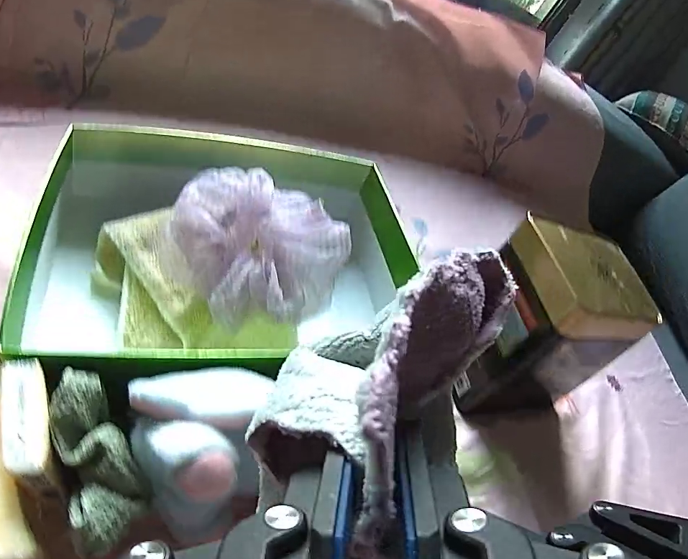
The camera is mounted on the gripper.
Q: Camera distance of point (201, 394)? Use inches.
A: 7.4 in
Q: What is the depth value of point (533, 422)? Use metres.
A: 0.361 m
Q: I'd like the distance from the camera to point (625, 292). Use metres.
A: 0.291 m
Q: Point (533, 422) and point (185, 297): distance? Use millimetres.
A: 314 mm
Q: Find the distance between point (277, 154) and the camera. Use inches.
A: 14.3 in
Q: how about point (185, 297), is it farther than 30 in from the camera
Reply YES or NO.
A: NO
